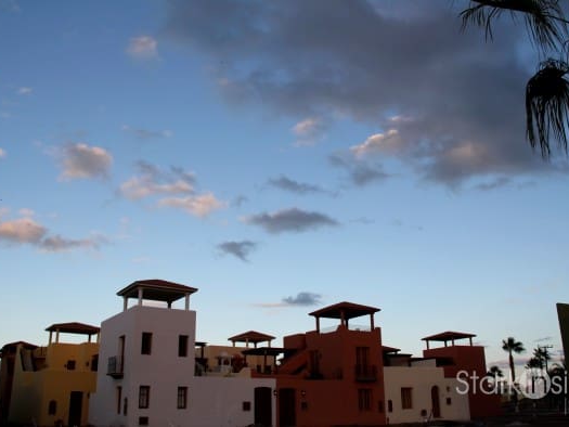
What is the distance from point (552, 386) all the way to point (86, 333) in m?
44.0

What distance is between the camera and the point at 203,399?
32.6 m

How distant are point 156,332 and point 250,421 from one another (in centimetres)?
814

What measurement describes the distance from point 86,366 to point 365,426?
69.7 ft

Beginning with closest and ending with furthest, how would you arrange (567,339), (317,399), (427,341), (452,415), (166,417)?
(567,339) < (166,417) < (317,399) < (452,415) < (427,341)

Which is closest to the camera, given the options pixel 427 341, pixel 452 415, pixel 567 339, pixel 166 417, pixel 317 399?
pixel 567 339

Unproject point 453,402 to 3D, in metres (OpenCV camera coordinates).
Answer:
(13.58, 15.19, 45.47)

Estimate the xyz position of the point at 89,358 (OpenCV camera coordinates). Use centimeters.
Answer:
(-1491, 1106, 4396)

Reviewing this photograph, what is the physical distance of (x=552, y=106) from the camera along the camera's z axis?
26.9ft

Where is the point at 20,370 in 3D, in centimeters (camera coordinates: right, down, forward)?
(-1925, 1141, 4200)

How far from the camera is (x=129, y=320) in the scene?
32138 mm

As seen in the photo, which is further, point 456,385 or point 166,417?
point 456,385

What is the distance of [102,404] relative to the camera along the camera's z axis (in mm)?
34017

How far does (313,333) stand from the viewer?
43022 mm

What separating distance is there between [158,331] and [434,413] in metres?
24.3

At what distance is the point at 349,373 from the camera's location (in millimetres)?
39123

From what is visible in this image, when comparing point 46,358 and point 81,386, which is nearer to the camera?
point 81,386

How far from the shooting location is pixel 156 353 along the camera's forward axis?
3152 centimetres

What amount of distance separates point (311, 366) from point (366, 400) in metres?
4.68

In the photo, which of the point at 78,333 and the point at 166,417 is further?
the point at 78,333

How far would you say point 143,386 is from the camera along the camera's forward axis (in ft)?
101

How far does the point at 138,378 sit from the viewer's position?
30.6 m

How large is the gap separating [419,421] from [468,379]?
28.8 feet
